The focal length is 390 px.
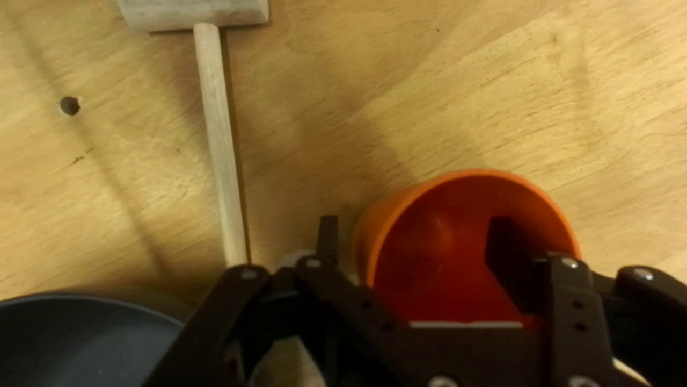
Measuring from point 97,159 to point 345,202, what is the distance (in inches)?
5.10

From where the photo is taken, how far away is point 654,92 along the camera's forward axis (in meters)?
0.215

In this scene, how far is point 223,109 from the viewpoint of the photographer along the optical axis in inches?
7.53

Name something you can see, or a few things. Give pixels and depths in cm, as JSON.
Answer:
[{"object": "cup", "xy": [451, 201], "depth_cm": 19.9}, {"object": "bowl", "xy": [81, 344], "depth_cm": 20.1}]

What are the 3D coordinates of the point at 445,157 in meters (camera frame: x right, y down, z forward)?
(0.054, -0.021, 0.212)

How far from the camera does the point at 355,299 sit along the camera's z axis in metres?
0.096

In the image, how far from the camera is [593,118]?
0.214 metres

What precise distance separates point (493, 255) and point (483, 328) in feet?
0.243

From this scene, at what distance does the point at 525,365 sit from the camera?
0.084 meters

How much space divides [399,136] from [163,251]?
0.139 meters

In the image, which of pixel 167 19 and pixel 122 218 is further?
pixel 122 218

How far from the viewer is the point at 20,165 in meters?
0.201

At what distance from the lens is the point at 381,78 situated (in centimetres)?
20.6

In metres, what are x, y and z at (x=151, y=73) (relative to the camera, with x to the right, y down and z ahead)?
(-0.098, -0.062, 0.200)

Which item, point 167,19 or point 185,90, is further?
point 185,90

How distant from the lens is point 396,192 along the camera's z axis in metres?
0.209

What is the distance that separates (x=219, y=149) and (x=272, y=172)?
30 mm

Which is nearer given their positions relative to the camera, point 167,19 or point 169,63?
point 167,19
